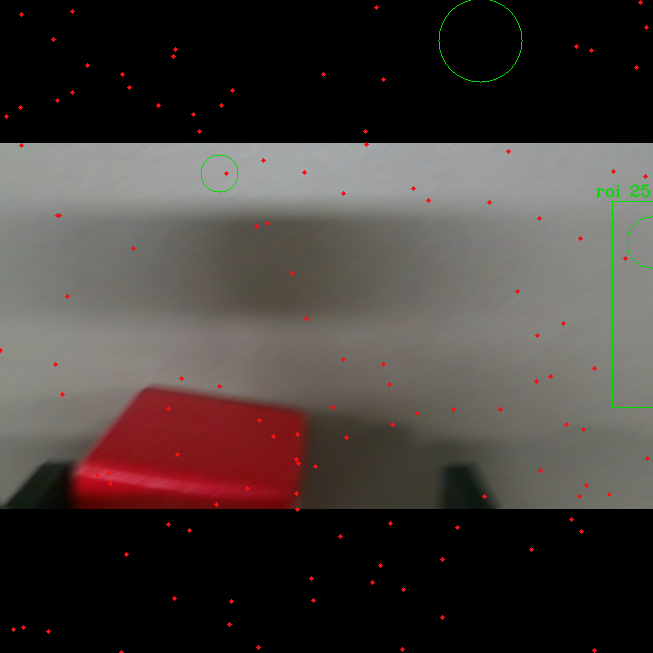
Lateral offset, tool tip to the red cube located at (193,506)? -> left: 0.013 m
